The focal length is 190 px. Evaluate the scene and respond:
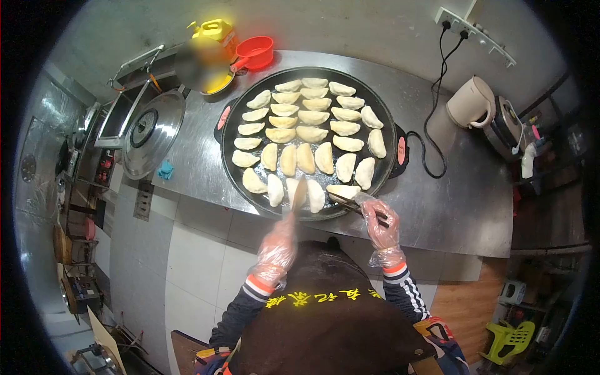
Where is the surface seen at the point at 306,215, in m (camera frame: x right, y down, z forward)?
(0.006, 0.052, 0.525)

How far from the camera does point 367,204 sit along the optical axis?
37.2cm

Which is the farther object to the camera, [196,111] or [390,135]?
[196,111]

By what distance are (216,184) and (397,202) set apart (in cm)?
63.5

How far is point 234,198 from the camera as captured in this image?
2.039 feet

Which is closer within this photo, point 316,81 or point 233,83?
point 316,81

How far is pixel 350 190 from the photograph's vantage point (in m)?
0.529

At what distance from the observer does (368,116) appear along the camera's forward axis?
1.880 ft

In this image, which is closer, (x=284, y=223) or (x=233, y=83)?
(x=284, y=223)

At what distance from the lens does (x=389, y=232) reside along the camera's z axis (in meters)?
0.354

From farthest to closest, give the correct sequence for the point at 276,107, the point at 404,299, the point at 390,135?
the point at 276,107 > the point at 390,135 > the point at 404,299

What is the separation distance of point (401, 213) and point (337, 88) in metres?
0.492

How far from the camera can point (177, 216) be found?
4.516ft

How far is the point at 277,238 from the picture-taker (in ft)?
1.219

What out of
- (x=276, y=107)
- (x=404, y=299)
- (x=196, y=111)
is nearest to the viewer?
(x=404, y=299)

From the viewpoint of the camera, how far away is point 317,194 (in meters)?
0.526

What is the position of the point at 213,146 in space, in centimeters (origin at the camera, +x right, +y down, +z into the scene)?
(-34.6, -19.1, 65.3)

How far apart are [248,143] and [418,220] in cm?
62.6

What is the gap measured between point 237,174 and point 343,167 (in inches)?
12.61

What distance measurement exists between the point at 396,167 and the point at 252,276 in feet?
1.559

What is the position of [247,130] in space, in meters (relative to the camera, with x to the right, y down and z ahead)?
(-0.188, -0.218, 0.588)

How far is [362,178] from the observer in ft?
1.795

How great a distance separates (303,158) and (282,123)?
140mm
